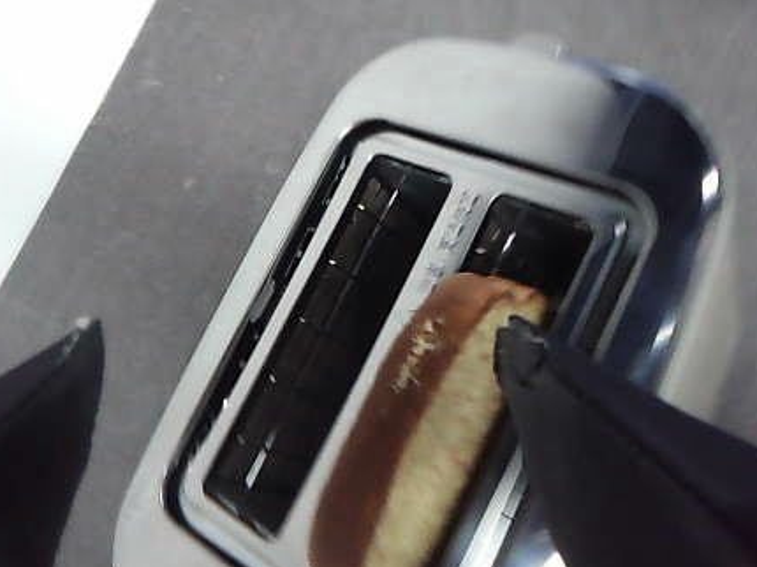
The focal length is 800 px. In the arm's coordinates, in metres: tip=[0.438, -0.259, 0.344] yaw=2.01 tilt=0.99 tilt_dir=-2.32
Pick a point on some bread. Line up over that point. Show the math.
Bread: at (433, 404)
Going straight down, the gripper lands at: (647, 548)
Offset right in the image: about -0.024 m
Offset up in the image: about 0.022 m
Image right, in the arm's axes = (cos(yaw), sin(yaw)) = (cos(2.01), sin(2.01)) = (-0.425, 0.905)
Image up, in the arm's axes = (-sin(yaw), cos(yaw)) = (-0.905, -0.425)
Move = offset right * image right + offset up * image up = -0.024 * (-0.425, 0.905) + 0.022 * (-0.905, -0.425) = (-0.010, -0.031) m
Target = tip + move = (0.438, -0.259) + (-0.010, -0.031) = (0.428, -0.290) m
Length of the move = sqrt((-0.010)^2 + (-0.031)^2) = 0.033 m
Lined up to begin with (within 0.02 m)? 0.033 >= 0.02, so no
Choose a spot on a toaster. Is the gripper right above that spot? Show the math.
Toaster: at (539, 166)
Going straight down, the gripper lands at: (647, 548)
Offset right in the image: about 0.017 m, after correcting for the viewing angle (in raw pixels, the point is left of the landing spot)
Offset up in the image: about 0.102 m
Image right, in the arm's axes = (cos(yaw), sin(yaw)) = (cos(2.01), sin(2.01)) = (-0.425, 0.905)
Image up, in the arm's axes = (-sin(yaw), cos(yaw)) = (-0.905, -0.425)
Move = offset right * image right + offset up * image up = 0.017 * (-0.425, 0.905) + 0.102 * (-0.905, -0.425) = (-0.100, -0.028) m
Target = tip + move = (0.438, -0.259) + (-0.100, -0.028) = (0.338, -0.287) m
Length of the move = sqrt((-0.100)^2 + (-0.028)^2) = 0.104 m
Lined up (within 0.02 m)? 0.104 >= 0.02, so no
